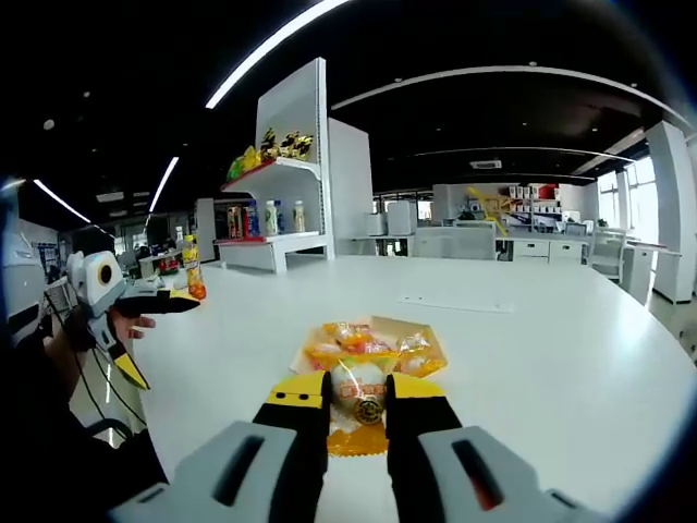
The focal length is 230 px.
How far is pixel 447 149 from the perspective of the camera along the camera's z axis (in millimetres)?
4487

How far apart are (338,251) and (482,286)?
2495 millimetres

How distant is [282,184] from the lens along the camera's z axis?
50.58 inches

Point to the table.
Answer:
(566, 360)

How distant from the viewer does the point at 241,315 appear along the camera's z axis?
51.7cm

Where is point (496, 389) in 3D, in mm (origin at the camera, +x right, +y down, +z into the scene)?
(169, 157, 213)

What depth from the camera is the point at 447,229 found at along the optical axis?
1117 mm

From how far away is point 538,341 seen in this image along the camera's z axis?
0.926 ft

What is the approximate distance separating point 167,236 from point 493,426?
7691mm

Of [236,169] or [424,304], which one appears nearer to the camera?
[424,304]

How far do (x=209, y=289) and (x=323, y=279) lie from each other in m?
0.476

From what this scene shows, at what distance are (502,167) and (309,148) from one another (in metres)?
6.108

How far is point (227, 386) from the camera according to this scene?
249 millimetres

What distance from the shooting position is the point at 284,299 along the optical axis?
2.105 ft

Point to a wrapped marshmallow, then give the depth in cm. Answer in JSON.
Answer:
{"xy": [358, 412], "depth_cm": 8.7}

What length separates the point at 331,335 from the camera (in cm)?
33.8

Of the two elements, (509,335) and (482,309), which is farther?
(482,309)

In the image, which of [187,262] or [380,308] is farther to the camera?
[187,262]

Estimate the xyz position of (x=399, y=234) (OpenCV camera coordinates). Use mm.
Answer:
(477, -318, 2635)
